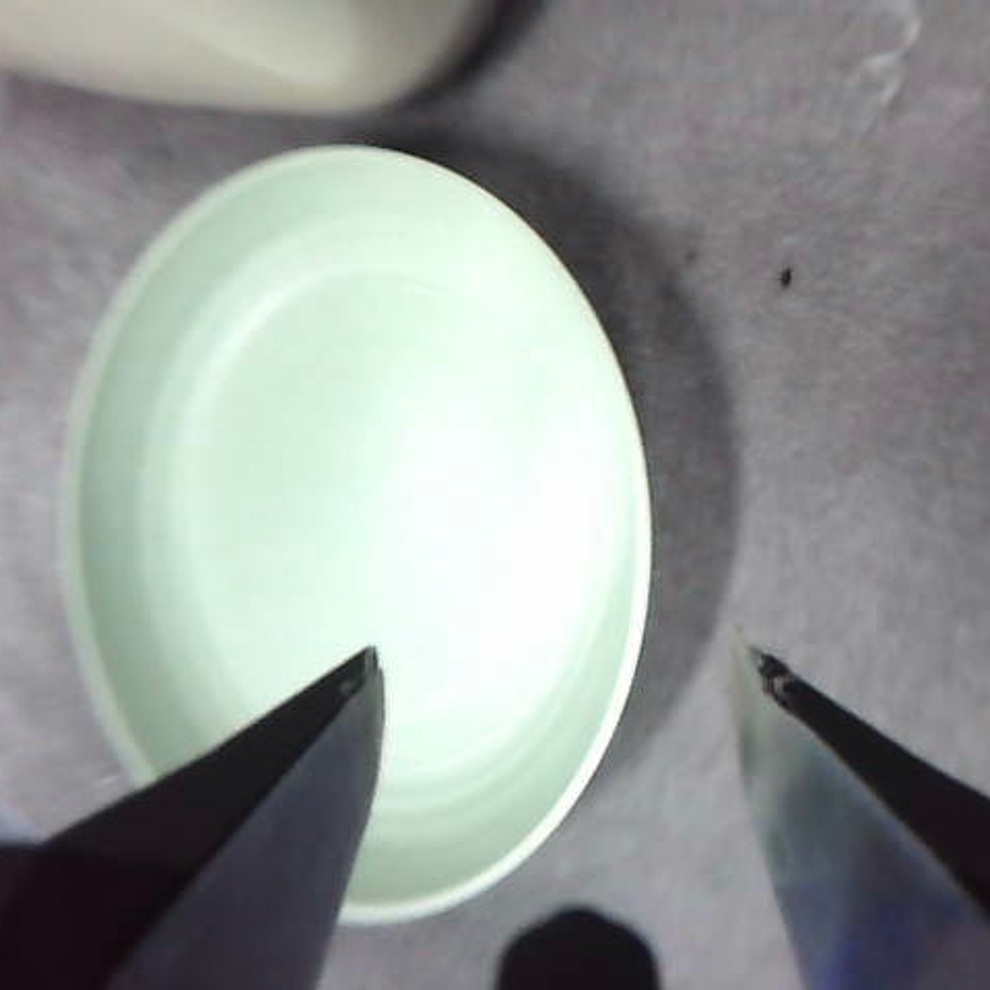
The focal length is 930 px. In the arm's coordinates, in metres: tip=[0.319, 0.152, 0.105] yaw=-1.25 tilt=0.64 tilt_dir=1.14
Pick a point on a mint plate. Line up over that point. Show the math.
Mint plate: at (157, 370)
Spot straight below the gripper: (753, 622)
Error right in the picture ≈ -0.176 m
Error up in the picture ≈ 0.068 m
Picture right, in the arm's axes = (cos(yaw), sin(yaw)) = (cos(-1.25), sin(-1.25)) = (0.315, -0.949)
Picture up, in the arm's axes = (-sin(yaw), cos(yaw)) = (0.949, 0.315)
Move = error right × picture right + error up × picture up = -0.176 × (0.315, -0.949) + 0.068 × (0.949, 0.315) = (0.009, 0.188) m
Target = tip + move = (0.319, 0.152) + (0.009, 0.188) = (0.328, 0.340) m
Distance to move = √(0.009² + 0.188²) = 0.188 m
Lined up before moving (within 0.02 m)? 0.188 ≥ 0.02, so no
